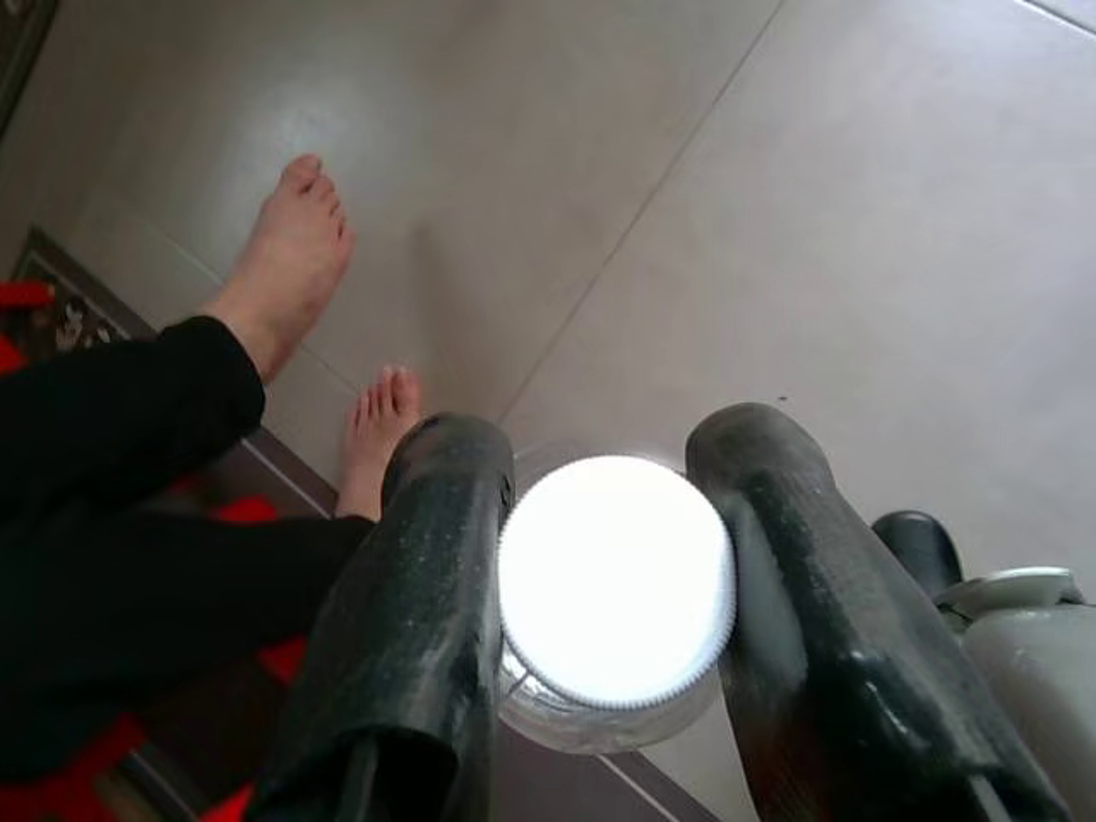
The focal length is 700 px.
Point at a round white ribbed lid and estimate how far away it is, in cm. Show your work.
Position in the image: (615, 579)
Edge pixels: (616, 456), (616, 709)
Span in pixels = 709 − 456 = 253 px
Physical span ≈ 2.7 cm
Depth = focal length × physical span / span in pixels = 700 × 2.7 / 253 = 7.5 cm
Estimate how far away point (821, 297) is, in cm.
59.6
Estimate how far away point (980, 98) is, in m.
0.557
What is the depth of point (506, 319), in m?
0.691
